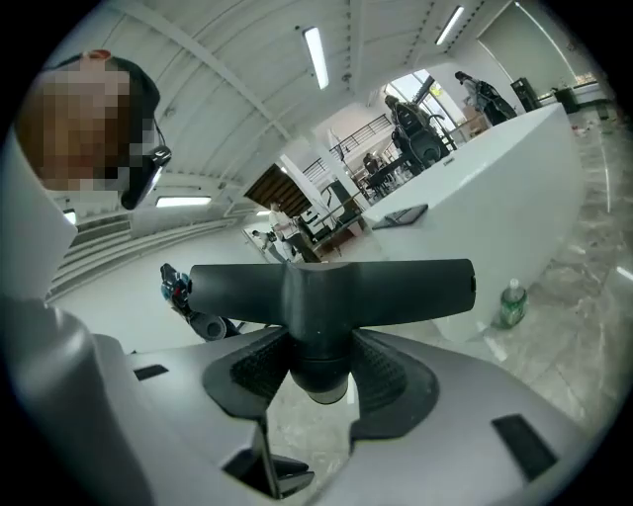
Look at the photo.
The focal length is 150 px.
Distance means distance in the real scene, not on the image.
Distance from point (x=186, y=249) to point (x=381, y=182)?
About 483 cm.

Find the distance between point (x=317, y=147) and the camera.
About 288 cm.

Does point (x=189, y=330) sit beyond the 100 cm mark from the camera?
Yes.

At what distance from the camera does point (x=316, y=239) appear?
About 428 cm.

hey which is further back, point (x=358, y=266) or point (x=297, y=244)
Point (x=297, y=244).

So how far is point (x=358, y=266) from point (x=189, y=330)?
About 352 cm.

